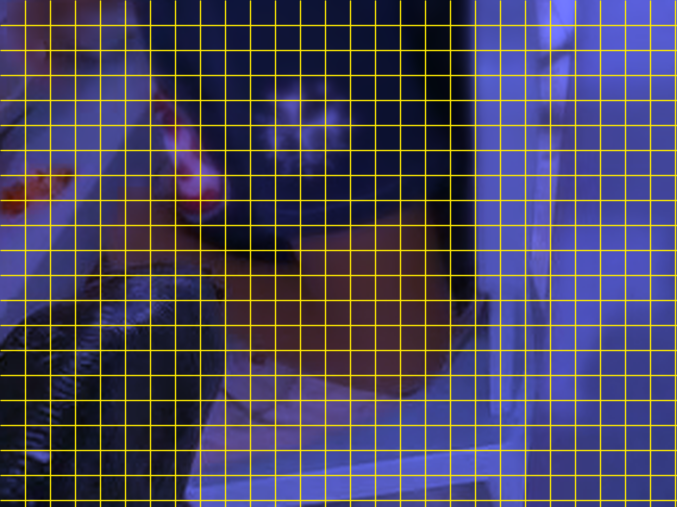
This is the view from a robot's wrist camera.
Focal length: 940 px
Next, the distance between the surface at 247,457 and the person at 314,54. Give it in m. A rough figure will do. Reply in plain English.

Approximately 0.36 metres.

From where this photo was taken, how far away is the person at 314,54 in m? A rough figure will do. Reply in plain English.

Roughly 0.42 metres from the viewpoint.

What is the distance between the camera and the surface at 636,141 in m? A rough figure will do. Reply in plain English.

Approximately 0.14 metres.

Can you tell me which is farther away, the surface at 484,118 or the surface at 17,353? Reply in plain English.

The surface at 484,118, by depth.

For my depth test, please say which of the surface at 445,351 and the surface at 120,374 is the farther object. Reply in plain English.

Farther: the surface at 445,351

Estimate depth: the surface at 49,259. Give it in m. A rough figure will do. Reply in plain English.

Maybe 0.64 metres.

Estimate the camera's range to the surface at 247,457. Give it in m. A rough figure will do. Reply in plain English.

Around 0.68 metres.

